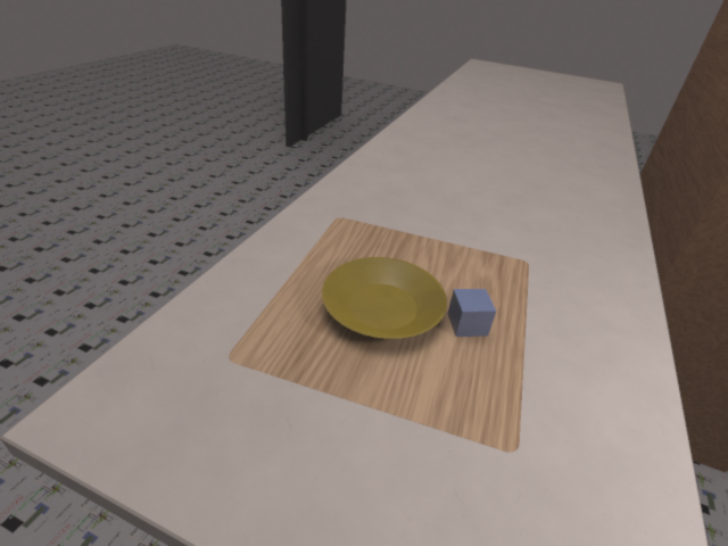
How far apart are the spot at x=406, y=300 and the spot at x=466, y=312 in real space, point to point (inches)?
around 3.3 in
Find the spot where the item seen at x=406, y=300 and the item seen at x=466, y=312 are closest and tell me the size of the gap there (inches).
around 0.2 in
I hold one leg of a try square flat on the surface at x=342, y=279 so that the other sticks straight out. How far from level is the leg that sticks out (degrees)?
around 56 deg
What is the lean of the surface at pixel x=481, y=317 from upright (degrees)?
around 0 deg
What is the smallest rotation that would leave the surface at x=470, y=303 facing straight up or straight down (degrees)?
around 0 deg
